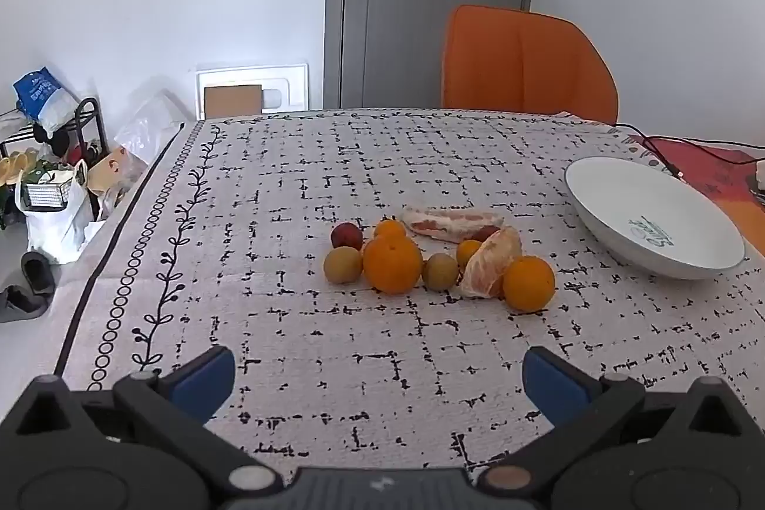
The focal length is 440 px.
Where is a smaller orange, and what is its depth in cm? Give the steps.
Position in the image: (530, 277)
Endpoints: (529, 256), (529, 312)
Size in pixels = 312 − 256 = 56 px
Real size ≈ 3.8 cm
Depth = focal length × real size ÷ size in pixels = 440 × 3.8 ÷ 56 = 29.9 cm
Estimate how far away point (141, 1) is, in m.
1.342
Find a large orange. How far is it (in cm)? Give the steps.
Position in the image: (393, 261)
Endpoints: (363, 264), (422, 264)
Size in pixels = 422 − 363 = 59 px
Real size ≈ 3.9 cm
Depth = focal length × real size ÷ size in pixels = 440 × 3.9 ÷ 59 = 29.1 cm
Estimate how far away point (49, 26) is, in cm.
126.3
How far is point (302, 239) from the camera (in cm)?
33.7
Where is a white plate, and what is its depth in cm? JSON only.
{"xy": [650, 218], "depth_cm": 40.4}
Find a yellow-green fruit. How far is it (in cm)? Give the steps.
Position in the image: (344, 261)
Endpoints: (323, 264), (361, 264)
Size in pixels = 361 − 323 = 38 px
Real size ≈ 2.6 cm
Depth = focal length × real size ÷ size in pixels = 440 × 2.6 ÷ 38 = 30.1 cm
